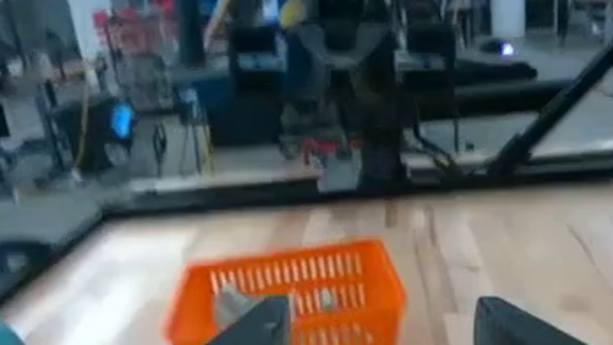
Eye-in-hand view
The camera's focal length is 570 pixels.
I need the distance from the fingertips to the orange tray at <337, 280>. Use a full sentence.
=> Right now, the orange tray at <337, 280> is 344 mm from the gripper tips.
